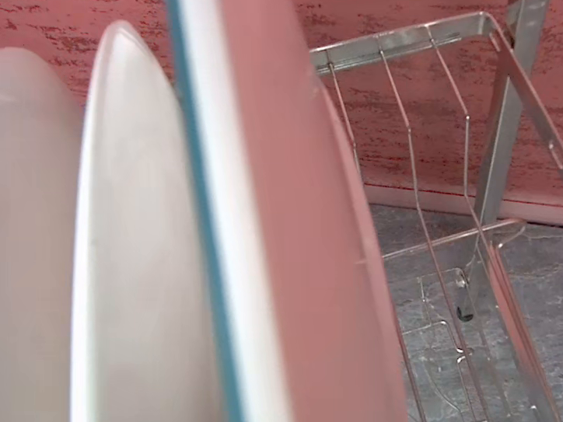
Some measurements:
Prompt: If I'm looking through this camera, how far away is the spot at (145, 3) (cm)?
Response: 44.9

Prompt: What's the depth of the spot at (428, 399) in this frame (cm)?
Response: 45.8

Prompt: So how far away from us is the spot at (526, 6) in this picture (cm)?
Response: 18.9

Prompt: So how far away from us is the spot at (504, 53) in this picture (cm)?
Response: 21.2

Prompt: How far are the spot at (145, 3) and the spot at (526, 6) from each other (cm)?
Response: 34.2

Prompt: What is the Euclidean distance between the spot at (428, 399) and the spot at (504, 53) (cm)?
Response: 33.0

